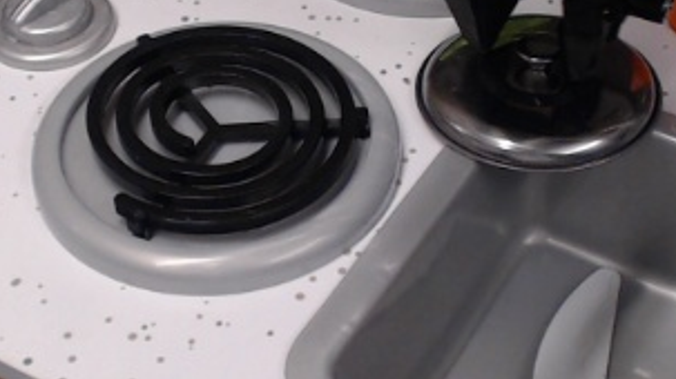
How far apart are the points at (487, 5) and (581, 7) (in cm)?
5.3
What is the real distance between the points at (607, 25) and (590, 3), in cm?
1.2
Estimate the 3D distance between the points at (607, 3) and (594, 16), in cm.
0.8
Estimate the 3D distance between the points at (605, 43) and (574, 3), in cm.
2.1
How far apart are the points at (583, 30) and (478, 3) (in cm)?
4.6
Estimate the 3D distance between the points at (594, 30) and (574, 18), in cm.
0.8
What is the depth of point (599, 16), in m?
0.463
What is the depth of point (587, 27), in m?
0.471
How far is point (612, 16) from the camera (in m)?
0.466
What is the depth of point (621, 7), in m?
0.468
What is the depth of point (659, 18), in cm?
46.2
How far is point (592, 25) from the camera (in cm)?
46.8
